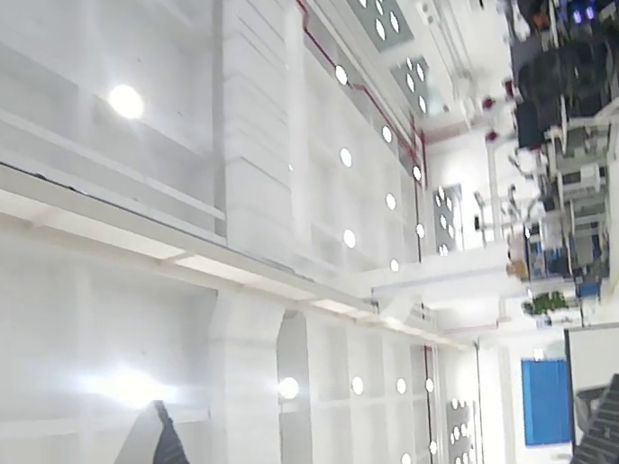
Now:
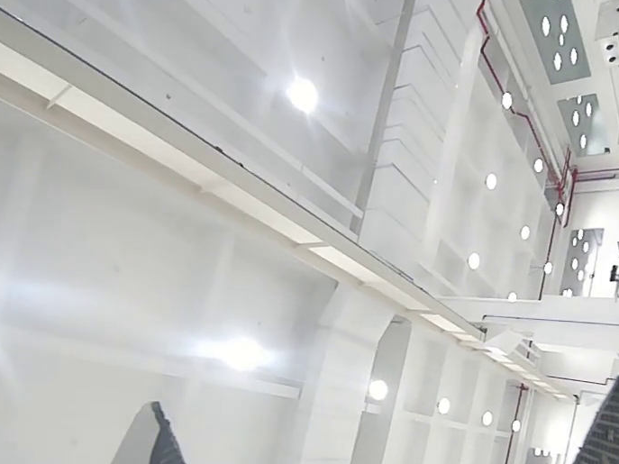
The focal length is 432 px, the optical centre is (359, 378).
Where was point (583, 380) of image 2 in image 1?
[476, 327]
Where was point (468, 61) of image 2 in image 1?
[292, 40]
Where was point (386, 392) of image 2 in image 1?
[298, 388]
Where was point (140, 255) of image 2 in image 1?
out of view
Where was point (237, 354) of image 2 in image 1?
[127, 390]
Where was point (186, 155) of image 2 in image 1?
[3, 190]
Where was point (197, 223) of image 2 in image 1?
[42, 262]
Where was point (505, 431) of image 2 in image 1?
[420, 393]
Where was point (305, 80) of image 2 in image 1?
[125, 86]
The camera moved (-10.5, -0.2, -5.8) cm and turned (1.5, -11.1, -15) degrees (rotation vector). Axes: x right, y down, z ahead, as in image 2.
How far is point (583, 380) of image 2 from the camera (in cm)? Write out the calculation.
Same point in image 1: (476, 327)
Lens distortion: small
Without the rotation = (476, 327) rotated by (-1.5, 11.1, 15) degrees = (580, 381)
Disparity in x = 580 − 583 = -3 px, too small to triangulate
Estimated depth ≈ 659.1 cm
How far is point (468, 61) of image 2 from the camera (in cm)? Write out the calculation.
Same point in image 1: (292, 40)
Lens distortion: too large to triangulate
Estimated depth ≈ 524.7 cm
